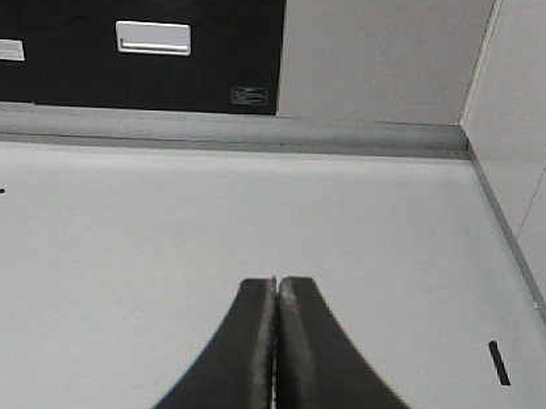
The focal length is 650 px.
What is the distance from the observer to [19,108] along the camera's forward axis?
1.613m

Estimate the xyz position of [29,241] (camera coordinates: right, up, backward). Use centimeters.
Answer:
(-51.6, -7.7, -139.8)

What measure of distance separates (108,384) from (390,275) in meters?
0.597

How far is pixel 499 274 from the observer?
1395 mm

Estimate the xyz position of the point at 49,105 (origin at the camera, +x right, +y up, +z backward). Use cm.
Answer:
(-55.4, 24.5, -160.8)

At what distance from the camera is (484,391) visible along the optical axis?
1.176m

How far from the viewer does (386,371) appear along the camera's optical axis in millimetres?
1192

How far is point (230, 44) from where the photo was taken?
4.944 ft

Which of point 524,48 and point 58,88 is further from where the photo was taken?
point 58,88

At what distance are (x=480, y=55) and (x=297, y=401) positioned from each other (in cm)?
158.2

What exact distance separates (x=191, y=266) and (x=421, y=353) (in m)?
0.488

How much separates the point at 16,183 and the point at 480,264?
1.078m

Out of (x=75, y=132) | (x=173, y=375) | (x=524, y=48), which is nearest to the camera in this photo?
(x=173, y=375)

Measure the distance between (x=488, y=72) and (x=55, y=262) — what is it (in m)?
1.056

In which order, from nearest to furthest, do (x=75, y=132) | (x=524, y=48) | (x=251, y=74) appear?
(x=524, y=48) < (x=251, y=74) < (x=75, y=132)

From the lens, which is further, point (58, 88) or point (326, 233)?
point (58, 88)

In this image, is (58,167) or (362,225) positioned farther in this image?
(58,167)

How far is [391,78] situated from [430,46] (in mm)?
120

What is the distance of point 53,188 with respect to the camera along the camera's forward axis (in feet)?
5.049

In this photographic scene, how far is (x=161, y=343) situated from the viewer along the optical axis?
121.2 cm

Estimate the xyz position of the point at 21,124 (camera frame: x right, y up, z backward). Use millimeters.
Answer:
(-633, 203, -1642)

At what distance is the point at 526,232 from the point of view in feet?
4.288

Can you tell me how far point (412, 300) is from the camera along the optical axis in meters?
1.323
